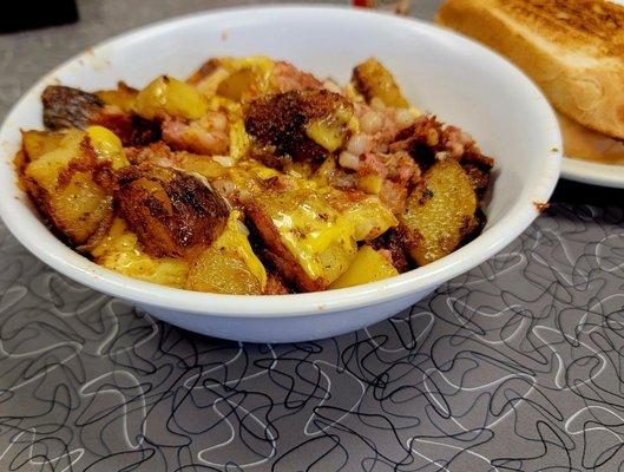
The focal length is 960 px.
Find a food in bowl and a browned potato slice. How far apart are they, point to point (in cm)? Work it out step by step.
Food in bowl: pixel (253, 177), depth ~ 28.8 cm
Browned potato slice: pixel (72, 188), depth ~ 27.9 cm
Offset across the image ~ 5.2 cm
Depth offset = 28.8 - 27.9 = 0.9 cm
Straight-line distance = sqrt(offset across the image**2 + depth offset**2) = sqrt(5.2**2 + 0.9**2) = 5.3 cm
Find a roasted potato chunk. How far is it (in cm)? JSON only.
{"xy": [315, 233], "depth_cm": 26.2}
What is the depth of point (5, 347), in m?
0.295
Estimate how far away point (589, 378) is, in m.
0.276
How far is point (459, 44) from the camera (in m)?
0.346
